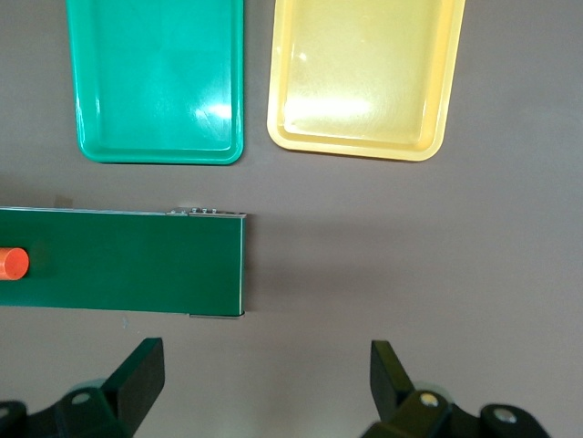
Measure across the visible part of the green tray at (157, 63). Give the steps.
Actual size ~ 25.2 cm
Edge pixels: (73, 82), (241, 82)
Size in the image = 241 - 73 = 168 px
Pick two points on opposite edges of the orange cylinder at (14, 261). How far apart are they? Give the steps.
Actual size ~ 4.4 cm
Edge pixels: (14, 248), (14, 279)
Size in the image = 279 - 248 = 31 px
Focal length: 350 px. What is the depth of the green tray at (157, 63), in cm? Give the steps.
Depth = focal length * actual size / size in the image = 350 * 25.2 / 168 = 52.5 cm
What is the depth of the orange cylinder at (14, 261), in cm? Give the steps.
Depth = focal length * actual size / size in the image = 350 * 4.4 / 31 = 49.7 cm
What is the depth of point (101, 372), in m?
0.624
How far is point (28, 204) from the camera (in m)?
0.573
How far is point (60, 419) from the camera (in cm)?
9.7
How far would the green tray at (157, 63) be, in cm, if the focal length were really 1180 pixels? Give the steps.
Depth = focal length * actual size / size in the image = 1180 * 25.2 / 168 = 177.0 cm
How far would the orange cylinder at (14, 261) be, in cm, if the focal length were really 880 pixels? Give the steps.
Depth = focal length * actual size / size in the image = 880 * 4.4 / 31 = 124.9 cm
